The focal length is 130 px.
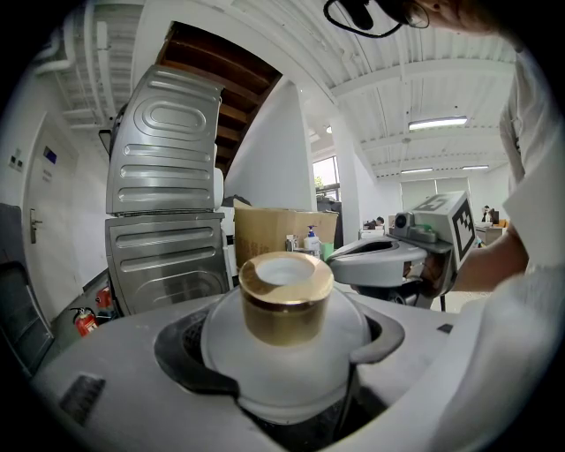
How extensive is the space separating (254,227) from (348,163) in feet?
5.407

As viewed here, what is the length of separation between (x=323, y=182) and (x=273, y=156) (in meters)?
3.778

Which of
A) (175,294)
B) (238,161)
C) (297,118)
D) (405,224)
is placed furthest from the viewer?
(238,161)

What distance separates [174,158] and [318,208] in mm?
1345

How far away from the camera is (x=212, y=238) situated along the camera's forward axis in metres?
0.591

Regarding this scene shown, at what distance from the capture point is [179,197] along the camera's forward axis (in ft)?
1.570

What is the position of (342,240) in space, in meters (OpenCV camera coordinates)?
(0.869, 0.216, 1.841)

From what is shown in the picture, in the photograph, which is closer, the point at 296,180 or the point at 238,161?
the point at 296,180

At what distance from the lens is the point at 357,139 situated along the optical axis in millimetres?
2642

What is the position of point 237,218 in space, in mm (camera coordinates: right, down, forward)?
(-323, -51, 895)

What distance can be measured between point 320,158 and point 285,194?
3718 millimetres

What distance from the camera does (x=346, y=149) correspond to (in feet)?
5.369

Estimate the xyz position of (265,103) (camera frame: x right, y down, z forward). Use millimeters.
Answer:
(-250, -1682, 1437)

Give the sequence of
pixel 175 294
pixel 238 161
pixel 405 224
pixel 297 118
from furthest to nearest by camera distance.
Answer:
pixel 238 161
pixel 297 118
pixel 175 294
pixel 405 224

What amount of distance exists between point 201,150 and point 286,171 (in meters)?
0.907

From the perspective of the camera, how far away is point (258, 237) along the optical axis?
73.6 centimetres

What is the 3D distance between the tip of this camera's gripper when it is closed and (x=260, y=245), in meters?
0.632

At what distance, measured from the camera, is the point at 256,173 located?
63.60 inches

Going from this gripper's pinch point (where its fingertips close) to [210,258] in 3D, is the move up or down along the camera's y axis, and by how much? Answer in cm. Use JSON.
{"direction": "down", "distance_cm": 10.1}

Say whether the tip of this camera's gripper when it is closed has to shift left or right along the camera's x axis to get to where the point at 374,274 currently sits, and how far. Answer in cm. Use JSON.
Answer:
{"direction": "right", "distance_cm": 7.8}

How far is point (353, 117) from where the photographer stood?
1964 millimetres

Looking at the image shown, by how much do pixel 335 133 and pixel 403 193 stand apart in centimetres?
524.9

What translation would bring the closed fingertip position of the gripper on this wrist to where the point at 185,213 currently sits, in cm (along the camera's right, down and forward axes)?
(-43.4, -10.9, 39.3)

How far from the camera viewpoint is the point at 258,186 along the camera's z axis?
161.0 cm

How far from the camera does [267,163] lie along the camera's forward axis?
1475 mm

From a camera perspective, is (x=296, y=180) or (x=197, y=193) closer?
(x=197, y=193)

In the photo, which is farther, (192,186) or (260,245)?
(260,245)
